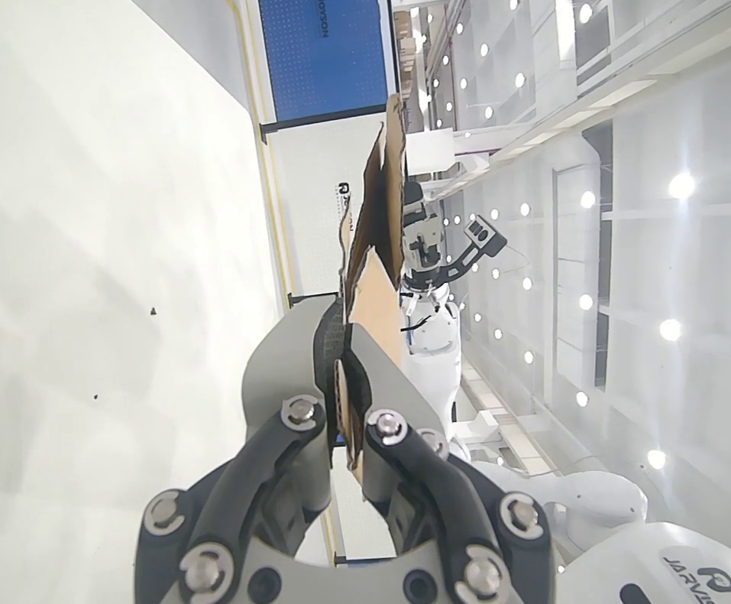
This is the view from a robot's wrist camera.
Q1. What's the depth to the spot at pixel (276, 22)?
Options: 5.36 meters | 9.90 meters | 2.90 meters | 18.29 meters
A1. 2.90 meters

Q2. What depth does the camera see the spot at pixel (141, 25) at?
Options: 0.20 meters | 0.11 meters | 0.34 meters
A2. 0.34 meters

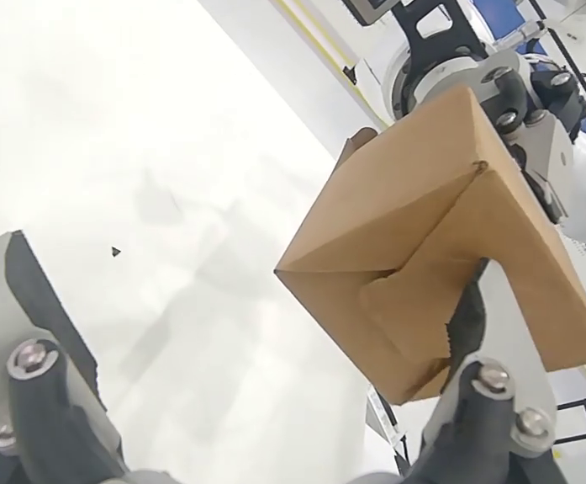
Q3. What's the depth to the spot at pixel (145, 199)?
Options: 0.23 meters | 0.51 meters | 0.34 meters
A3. 0.34 meters

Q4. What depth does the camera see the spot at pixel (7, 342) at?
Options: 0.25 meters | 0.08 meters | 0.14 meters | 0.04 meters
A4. 0.08 meters

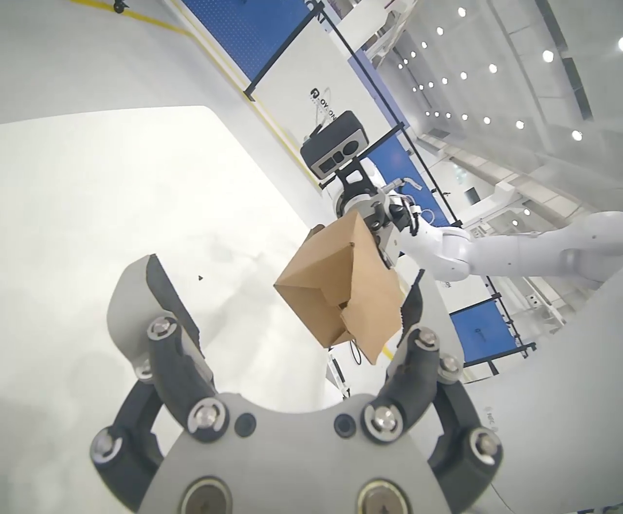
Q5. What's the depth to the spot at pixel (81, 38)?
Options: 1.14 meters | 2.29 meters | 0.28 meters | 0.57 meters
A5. 1.14 meters

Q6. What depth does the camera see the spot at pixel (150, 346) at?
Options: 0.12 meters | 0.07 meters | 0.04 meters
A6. 0.07 meters

